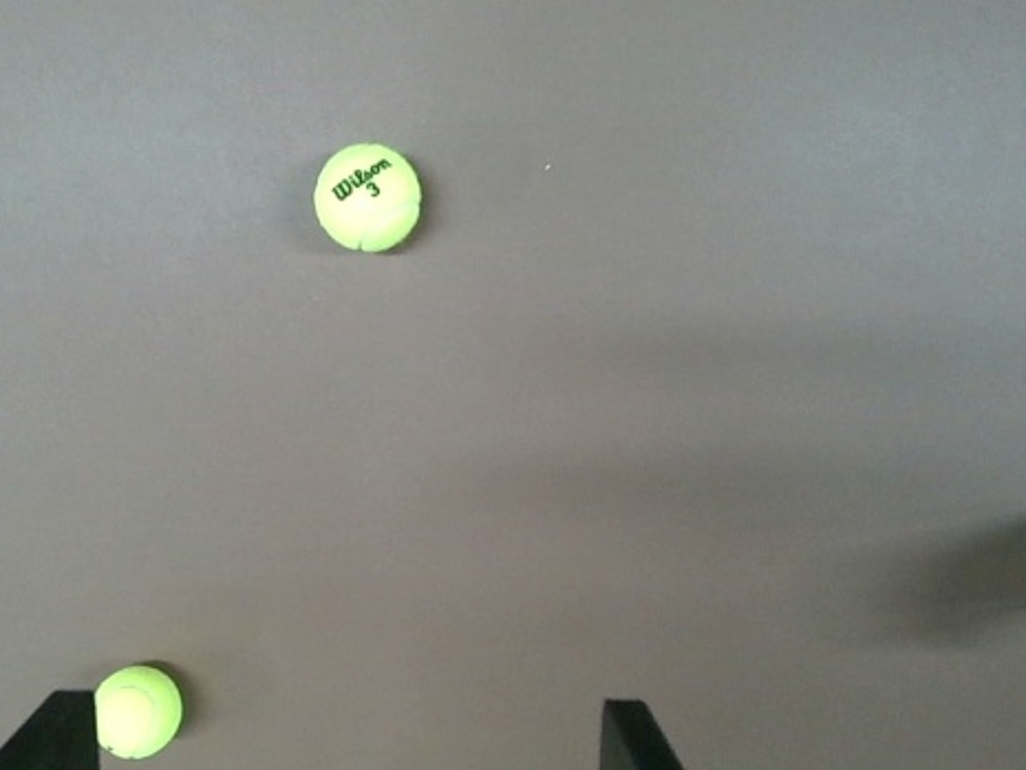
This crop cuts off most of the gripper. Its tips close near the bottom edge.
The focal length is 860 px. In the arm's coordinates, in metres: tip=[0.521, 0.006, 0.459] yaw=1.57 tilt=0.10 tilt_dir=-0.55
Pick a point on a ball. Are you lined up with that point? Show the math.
Ball: pixel (369, 188)
Where the gripper would land: (424, 397)
Error right in the picture: about -0.030 m
Error up in the picture: about 0.141 m
Picture right, in the arm's axes = (cos(yaw), sin(yaw)) = (cos(1.57), sin(1.57)) = (0.001, 1.000)
Picture up, in the arm's axes = (-sin(yaw), cos(yaw)) = (-1.000, 0.001)
Move = error right * picture right + error up * picture up = -0.030 * (0.001, 1.000) + 0.141 * (-1.000, 0.001) = (-0.141, -0.030) m
Goal = tip + move = (0.521, 0.006) + (-0.141, -0.030) = (0.380, -0.024) m
Distance to move = sqrt((-0.141)^2 + (-0.030)^2) = 0.144 m
Lined up (within 0.02 m)? 0.144 >= 0.02, so no
